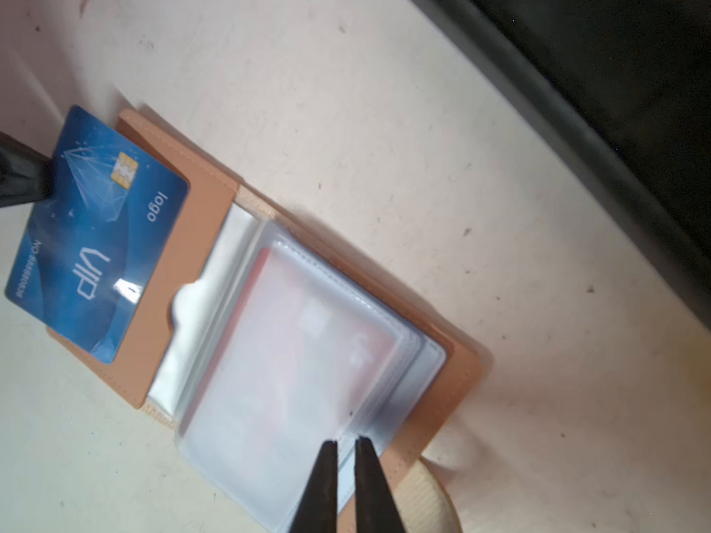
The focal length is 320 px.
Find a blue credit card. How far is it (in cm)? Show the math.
Pixel: (95, 233)
Endpoints: (51, 327), (132, 143)
Size in the image = sqrt((132 - 51)^2 + (327 - 143)^2) = 201 px
True size: about 8.5 cm
Depth = focal length * true size / size in the image = 320 * 8.5 / 201 = 13.5 cm
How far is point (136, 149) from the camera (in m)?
0.12
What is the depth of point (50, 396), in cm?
17.2
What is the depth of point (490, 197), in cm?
9.3
